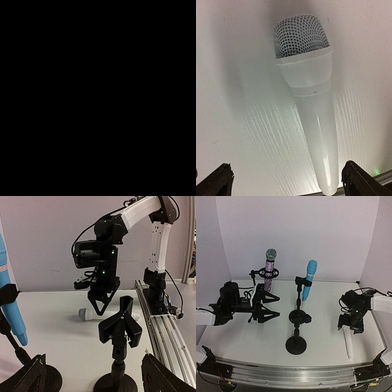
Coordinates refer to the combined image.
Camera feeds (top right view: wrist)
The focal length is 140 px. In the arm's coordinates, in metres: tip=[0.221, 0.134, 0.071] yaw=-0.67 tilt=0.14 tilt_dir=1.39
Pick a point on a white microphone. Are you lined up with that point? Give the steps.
White microphone: at (310, 95)
Spot straight below the gripper: (291, 122)
Error right in the image ~ 0.017 m
Error up in the image ~ 0.045 m
Image right, in the arm's axes = (cos(yaw), sin(yaw)) = (cos(-0.67), sin(-0.67)) = (0.784, -0.621)
Image up, in the arm's axes = (-sin(yaw), cos(yaw)) = (0.621, 0.784)
Move = error right * image right + error up * image up = 0.017 * (0.784, -0.621) + 0.045 * (0.621, 0.784) = (0.041, 0.025) m
New position = tip + move = (0.221, 0.134) + (0.041, 0.025) = (0.262, 0.159) m
Length of the move = sqrt(0.041**2 + 0.025**2) = 0.048 m
Lined up (within 0.02 m)? 0.048 >= 0.02, so no
